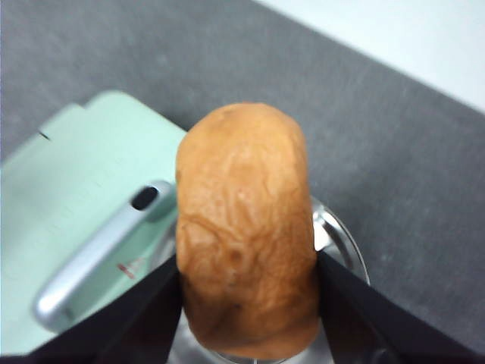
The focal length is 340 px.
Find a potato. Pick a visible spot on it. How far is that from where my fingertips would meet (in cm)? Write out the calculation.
Where the fingertips would meet: pixel (251, 262), depth ≈ 12.3 cm
Potato: pixel (247, 227), depth ≈ 9.9 cm
Forward = object depth - fingertip depth = 9.9 - 12.3 = -2.4 cm
Right of the fingertips ≈ -0.1 cm
Down from the fingertips ≈ -1.6 cm
Distance = √(forward² + right² + down²) = √((-2.4)² + (-0.1)² + (-1.6)²) = 2.9 cm
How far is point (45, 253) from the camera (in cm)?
28.9
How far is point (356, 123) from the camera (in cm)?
46.7
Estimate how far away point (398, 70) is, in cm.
51.1
